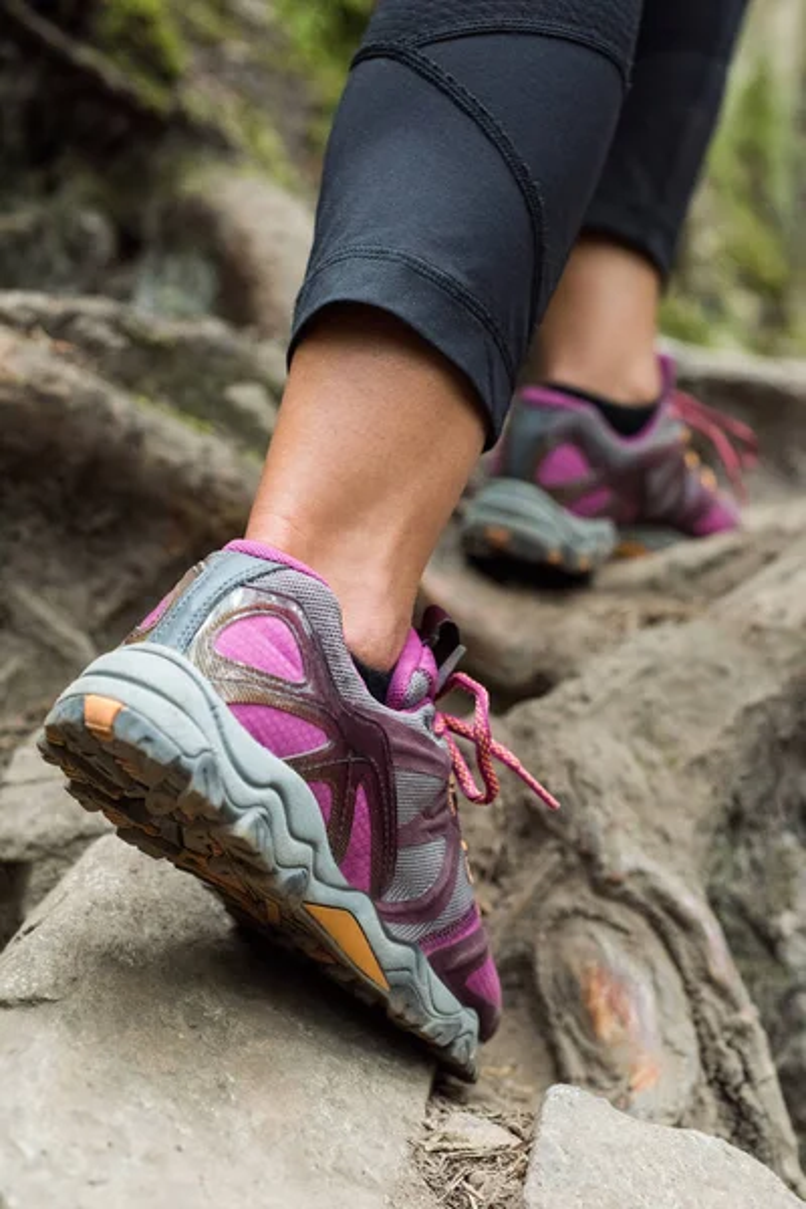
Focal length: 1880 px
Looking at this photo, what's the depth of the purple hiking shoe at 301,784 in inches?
~30.3 in
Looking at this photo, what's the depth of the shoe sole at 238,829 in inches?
~29.0 in
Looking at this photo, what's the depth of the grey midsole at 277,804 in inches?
~29.8 in
